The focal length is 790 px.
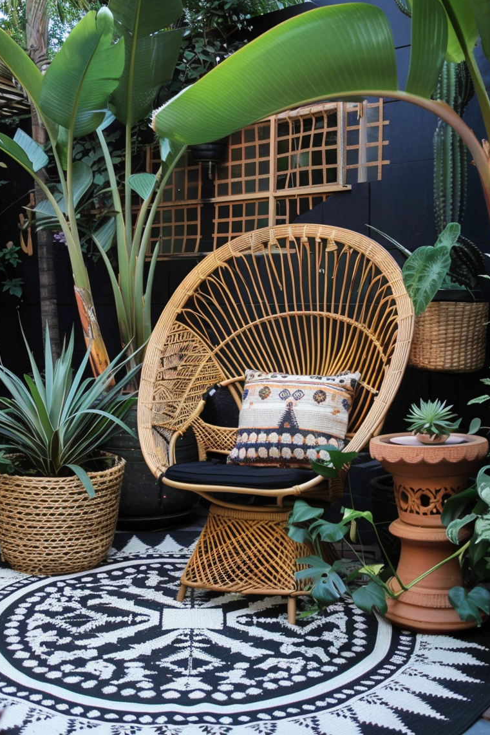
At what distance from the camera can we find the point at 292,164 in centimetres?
371

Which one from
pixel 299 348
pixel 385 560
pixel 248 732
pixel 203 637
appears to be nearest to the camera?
pixel 248 732

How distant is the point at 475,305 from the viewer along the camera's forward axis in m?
2.78

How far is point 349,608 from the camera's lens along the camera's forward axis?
8.53ft

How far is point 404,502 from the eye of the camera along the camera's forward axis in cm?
246

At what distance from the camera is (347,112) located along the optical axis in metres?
3.49

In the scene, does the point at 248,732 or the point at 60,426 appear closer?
the point at 248,732

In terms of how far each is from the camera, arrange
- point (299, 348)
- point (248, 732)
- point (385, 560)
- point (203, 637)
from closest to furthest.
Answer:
1. point (248, 732)
2. point (203, 637)
3. point (385, 560)
4. point (299, 348)

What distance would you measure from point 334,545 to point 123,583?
0.83 meters

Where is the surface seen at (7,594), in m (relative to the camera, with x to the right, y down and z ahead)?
(-0.82, 0.78, 2.69)

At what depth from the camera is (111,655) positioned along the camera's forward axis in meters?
2.21

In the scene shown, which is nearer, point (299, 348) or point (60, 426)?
point (60, 426)

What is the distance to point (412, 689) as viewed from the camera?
2.01 meters

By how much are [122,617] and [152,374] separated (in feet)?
3.09

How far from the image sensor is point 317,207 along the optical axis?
364 centimetres

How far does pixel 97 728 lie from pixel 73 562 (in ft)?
3.84

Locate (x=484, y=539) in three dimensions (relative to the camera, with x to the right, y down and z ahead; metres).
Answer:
(0.66, 0.47, 2.15)

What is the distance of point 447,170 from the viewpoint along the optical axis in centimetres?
290

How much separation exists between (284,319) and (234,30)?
1.47 m

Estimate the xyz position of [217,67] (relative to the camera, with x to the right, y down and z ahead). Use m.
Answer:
(-0.08, -0.87, 2.30)

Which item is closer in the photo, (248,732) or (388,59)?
(248,732)

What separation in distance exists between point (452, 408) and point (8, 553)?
73.0 inches

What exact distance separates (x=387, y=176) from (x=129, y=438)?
1.61 metres
